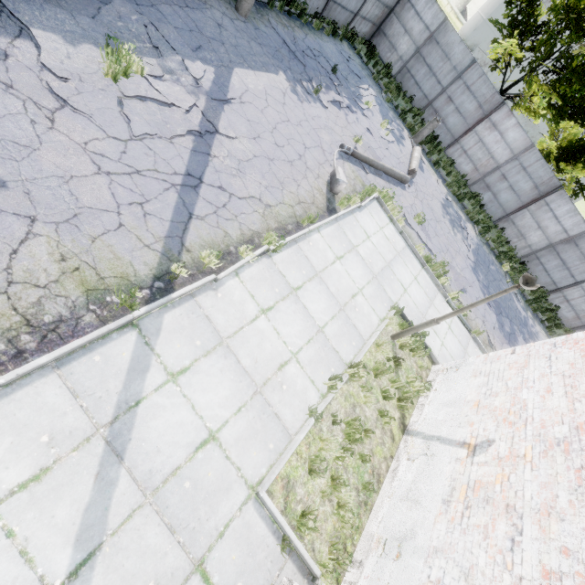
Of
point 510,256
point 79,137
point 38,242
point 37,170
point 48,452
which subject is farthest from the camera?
point 510,256

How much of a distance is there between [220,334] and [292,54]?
1173cm

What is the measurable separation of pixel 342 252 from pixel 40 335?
6.39 m

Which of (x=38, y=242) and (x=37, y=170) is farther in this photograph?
(x=37, y=170)

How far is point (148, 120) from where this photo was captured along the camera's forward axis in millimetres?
5812

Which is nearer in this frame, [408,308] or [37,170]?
[37,170]

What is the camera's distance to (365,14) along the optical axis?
16.6 m

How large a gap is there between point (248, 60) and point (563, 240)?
1995 centimetres

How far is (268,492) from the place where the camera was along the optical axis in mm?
4332

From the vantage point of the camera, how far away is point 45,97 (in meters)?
4.75

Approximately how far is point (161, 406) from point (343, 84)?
1477cm

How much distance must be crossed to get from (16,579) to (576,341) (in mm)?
8892

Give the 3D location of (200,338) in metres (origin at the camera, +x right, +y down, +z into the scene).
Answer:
(-1.46, 0.74, 4.66)

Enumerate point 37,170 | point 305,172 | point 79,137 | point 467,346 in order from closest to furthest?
point 37,170 < point 79,137 < point 305,172 < point 467,346

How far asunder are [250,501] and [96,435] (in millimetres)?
2251

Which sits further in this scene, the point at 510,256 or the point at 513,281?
the point at 510,256

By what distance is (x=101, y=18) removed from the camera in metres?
6.16

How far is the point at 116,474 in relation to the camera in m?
3.42

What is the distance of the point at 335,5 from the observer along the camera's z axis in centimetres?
1471

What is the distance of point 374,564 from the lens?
4367mm

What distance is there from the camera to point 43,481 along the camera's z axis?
3062mm

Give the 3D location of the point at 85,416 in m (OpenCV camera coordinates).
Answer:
(-2.45, 1.47, 3.47)

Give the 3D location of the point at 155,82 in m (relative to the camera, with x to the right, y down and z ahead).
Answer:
(-2.93, -4.50, 6.28)
